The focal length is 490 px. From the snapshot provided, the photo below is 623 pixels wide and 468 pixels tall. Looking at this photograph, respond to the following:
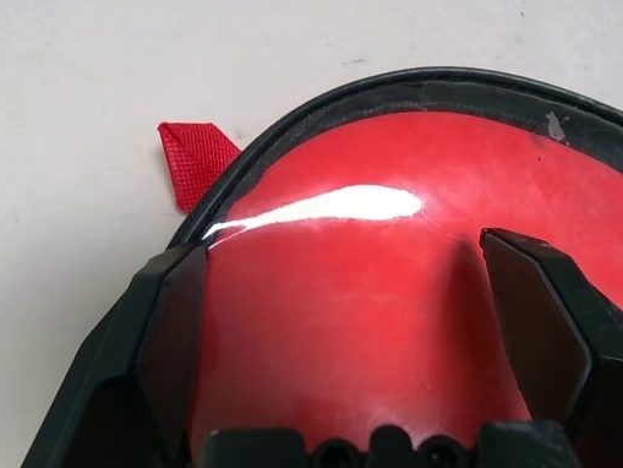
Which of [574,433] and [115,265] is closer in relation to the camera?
[574,433]

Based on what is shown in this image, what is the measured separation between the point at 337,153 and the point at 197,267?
0.171ft

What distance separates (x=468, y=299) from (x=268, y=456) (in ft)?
0.270

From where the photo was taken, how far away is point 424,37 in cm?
19.6

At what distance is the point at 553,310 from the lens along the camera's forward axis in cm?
8.8

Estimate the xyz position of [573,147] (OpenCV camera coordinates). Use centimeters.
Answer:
(8.1, -2.7, 15.0)

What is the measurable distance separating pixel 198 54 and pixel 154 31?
0.065 ft

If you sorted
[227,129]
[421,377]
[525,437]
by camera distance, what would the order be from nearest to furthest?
[525,437] < [421,377] < [227,129]

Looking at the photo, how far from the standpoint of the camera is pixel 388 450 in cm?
6.3

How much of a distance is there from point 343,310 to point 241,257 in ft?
0.098

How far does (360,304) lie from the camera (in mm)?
126

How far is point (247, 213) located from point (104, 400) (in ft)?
0.220

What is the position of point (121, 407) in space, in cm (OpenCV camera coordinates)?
(-3.1, 2.8, 7.8)

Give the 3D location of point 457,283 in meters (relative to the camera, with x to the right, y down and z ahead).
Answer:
(0.039, 0.013, 0.130)

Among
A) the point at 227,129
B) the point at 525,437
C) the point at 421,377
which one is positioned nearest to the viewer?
the point at 525,437

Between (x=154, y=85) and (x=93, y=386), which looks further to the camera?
(x=154, y=85)

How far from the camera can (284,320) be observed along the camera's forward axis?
123mm

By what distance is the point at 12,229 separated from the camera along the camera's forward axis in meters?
0.143

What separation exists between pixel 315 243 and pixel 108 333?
61 mm

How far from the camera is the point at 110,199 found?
150 millimetres

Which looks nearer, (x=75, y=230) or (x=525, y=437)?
(x=525, y=437)

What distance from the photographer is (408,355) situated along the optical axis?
12.2cm

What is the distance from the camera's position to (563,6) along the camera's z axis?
0.214 metres
